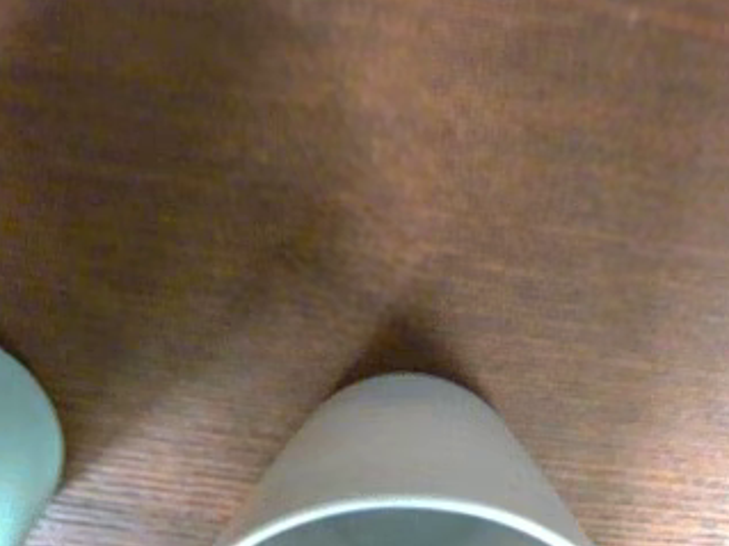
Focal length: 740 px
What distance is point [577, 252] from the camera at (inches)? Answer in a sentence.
Seen from the camera, point [577, 252] lies at a depth of 6.8 inches.
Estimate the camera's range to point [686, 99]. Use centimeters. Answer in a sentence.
In camera coordinates, point [686, 99] has a depth of 16.5 centimeters.
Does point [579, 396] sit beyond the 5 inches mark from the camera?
Yes
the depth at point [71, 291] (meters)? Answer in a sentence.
Point [71, 291] lies at roughly 0.181 meters from the camera.
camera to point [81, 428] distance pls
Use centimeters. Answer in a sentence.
The range from the camera to point [81, 428] is 18.8 centimeters.
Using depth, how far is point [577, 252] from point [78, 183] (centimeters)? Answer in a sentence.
Measured point to point, point [577, 252] and point [78, 183] are 11.6 centimeters apart.
